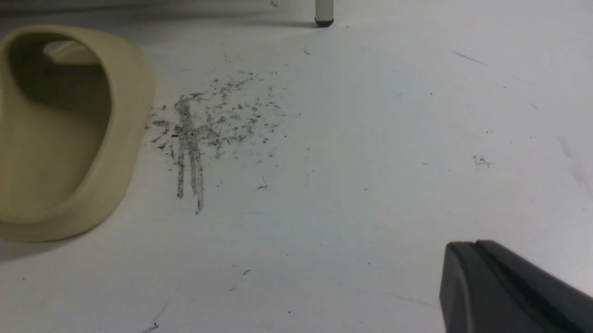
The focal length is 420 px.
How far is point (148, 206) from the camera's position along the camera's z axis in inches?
11.63

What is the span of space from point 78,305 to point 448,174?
0.253 m

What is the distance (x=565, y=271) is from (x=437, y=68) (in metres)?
0.227

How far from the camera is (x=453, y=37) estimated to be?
445mm

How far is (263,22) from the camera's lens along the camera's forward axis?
0.495 metres

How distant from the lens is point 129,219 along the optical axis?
0.287 metres

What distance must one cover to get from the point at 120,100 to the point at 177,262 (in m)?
0.136

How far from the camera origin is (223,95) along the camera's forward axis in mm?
390

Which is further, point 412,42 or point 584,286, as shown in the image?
point 412,42

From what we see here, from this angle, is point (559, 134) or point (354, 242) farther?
point (559, 134)

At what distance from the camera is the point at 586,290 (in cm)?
23.2

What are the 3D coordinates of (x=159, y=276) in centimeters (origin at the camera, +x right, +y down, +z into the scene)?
(-8.2, 6.4, 25.4)

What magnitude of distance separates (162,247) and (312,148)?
13.3 centimetres

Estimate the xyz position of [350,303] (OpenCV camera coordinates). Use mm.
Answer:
(30, 74, 234)

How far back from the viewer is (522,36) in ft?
1.440

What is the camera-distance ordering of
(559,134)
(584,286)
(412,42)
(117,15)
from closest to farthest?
(584,286)
(559,134)
(412,42)
(117,15)

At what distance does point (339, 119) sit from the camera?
35.5 cm

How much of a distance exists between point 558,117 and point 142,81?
0.348m

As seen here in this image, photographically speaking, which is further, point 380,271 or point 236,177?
point 236,177

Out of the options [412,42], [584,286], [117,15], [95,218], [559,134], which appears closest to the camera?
[584,286]

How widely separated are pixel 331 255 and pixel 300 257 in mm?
19

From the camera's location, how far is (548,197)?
0.281 metres

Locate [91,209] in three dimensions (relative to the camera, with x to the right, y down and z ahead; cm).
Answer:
(-13.3, 2.5, 27.4)
